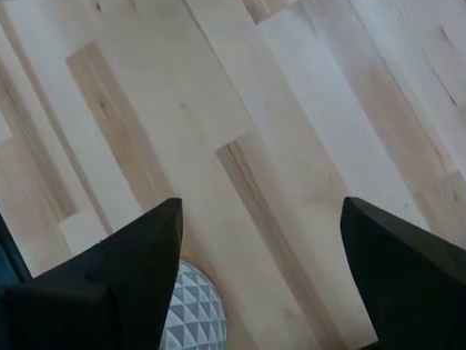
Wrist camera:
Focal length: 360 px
In the wrist camera's image, what's the vertical gap between the white faceted pot @ (195, 322) and the gripper's pointing direction? Report lengths in centimetres. No need to be exact. Answer: down: 15
Give me the side offset to the white faceted pot @ (195, 322), measured from the fingertips. Report lengths in centimetres. No need to be exact. Answer: left: 4
Tell me the along-axis distance from the gripper's tips to the white faceted pot @ (195, 322). Report lengths in centimetres. No need to be exact. Number only. Answer: 10
